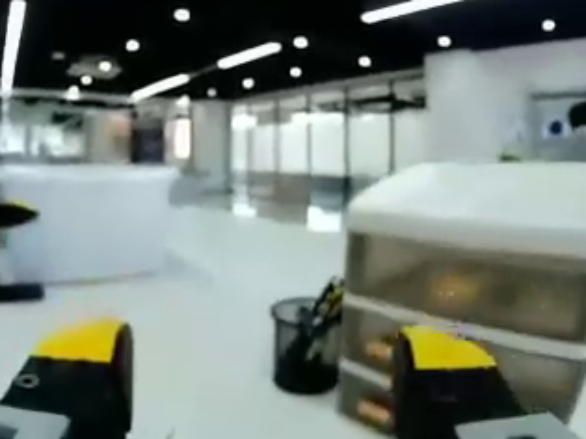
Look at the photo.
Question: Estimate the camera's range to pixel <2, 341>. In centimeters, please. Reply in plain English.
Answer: In camera coordinates, pixel <2, 341> has a depth of 43.6 centimeters.

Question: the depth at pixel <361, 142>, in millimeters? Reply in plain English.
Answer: From where the picture was taken, pixel <361, 142> is about 5550 millimeters away.

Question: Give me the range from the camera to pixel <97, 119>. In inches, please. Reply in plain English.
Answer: Looking through the camera, pixel <97, 119> is about 205.2 inches away.

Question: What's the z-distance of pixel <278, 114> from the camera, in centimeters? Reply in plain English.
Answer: Relative to the camera, pixel <278, 114> sits at a depth of 543.3 centimeters.

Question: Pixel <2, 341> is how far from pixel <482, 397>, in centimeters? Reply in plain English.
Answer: The distance from pixel <482, 397> to pixel <2, 341> is 59.4 centimeters.

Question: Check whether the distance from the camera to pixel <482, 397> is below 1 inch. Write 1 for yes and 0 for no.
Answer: 0

